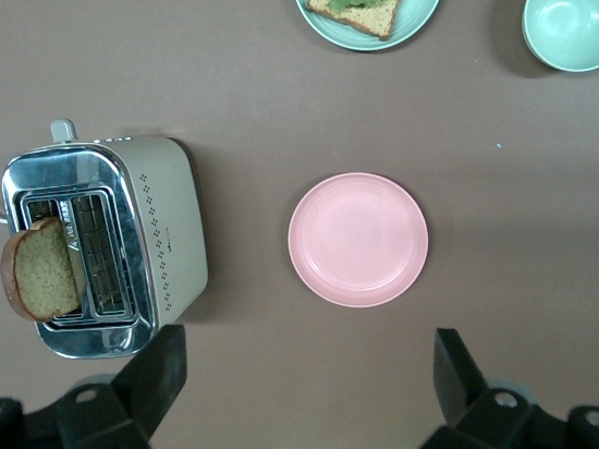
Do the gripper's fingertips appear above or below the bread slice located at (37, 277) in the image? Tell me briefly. In the image, the gripper's fingertips are below the bread slice located at (37, 277).
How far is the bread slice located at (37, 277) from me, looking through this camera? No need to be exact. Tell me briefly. 44 cm from the camera.
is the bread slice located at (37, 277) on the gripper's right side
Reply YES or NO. NO.
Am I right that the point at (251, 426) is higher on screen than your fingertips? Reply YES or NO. NO.
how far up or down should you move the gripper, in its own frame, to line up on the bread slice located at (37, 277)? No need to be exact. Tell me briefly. Move 5 cm down.
